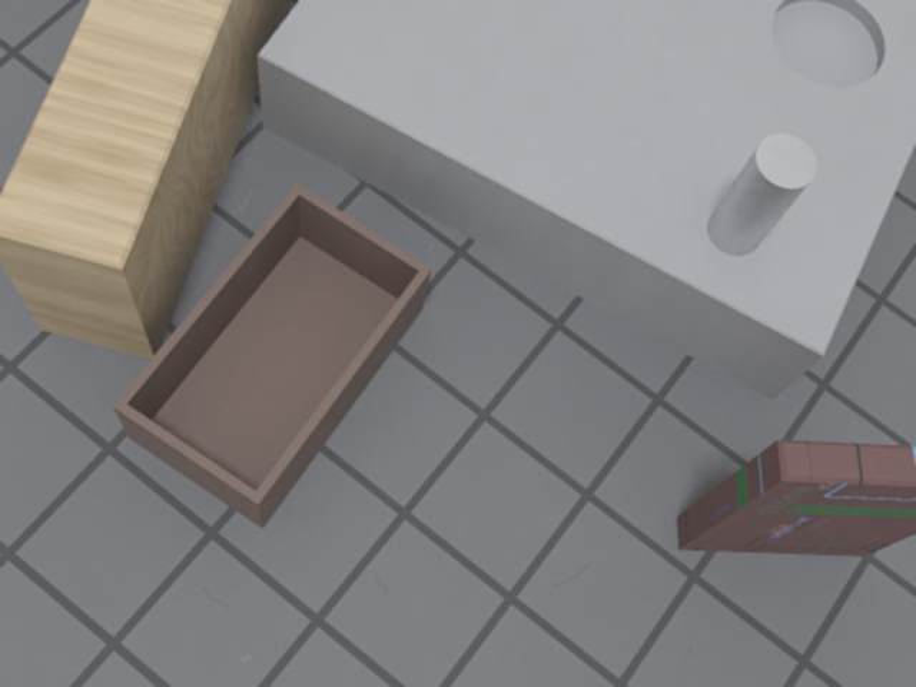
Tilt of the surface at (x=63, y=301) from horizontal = 90 deg
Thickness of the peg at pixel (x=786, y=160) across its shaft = 1.3 centimeters
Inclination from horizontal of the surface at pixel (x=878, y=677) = 0 deg
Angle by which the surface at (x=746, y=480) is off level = 90 deg
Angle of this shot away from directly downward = 23 deg
